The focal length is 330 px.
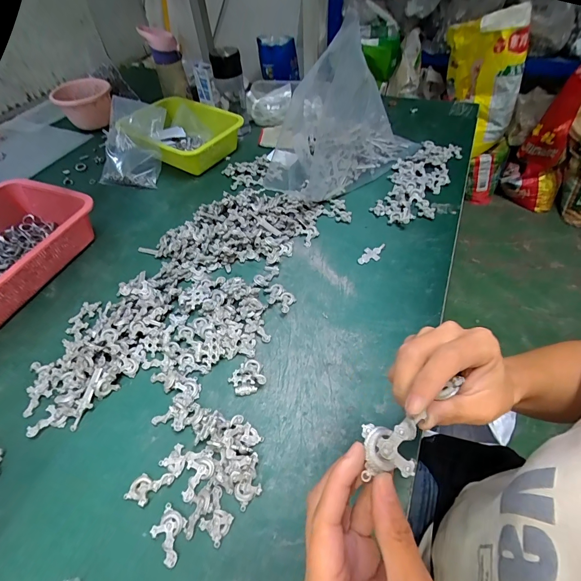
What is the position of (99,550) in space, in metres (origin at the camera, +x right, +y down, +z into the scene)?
(-0.194, 0.264, 0.337)

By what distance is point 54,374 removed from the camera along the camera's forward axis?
45.4cm

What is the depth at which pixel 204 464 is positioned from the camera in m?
0.37

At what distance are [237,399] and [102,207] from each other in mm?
536

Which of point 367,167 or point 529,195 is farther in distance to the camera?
point 529,195

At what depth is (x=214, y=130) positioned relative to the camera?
86.7 cm

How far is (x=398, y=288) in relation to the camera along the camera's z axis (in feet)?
1.70

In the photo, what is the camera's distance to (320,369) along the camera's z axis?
1.447 feet

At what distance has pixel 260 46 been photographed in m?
2.29

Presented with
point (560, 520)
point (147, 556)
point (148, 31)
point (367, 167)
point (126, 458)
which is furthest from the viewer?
point (148, 31)

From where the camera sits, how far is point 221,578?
12.47 inches

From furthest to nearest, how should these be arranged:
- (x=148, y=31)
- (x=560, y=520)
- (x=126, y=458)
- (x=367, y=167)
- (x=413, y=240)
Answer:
(x=148, y=31), (x=367, y=167), (x=413, y=240), (x=126, y=458), (x=560, y=520)

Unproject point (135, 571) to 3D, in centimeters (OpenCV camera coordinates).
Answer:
(-15.2, 27.5, 32.4)

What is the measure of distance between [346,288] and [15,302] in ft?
1.75

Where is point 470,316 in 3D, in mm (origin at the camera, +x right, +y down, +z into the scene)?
(789, 113, 1455)

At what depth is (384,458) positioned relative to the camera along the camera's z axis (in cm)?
18.2

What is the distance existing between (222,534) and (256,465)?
0.07 m

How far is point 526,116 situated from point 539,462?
2.11 meters

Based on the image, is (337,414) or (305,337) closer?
(337,414)

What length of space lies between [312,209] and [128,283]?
355mm

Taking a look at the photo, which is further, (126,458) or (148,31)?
(148,31)

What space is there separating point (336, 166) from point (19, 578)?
0.76m

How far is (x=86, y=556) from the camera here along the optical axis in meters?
0.33
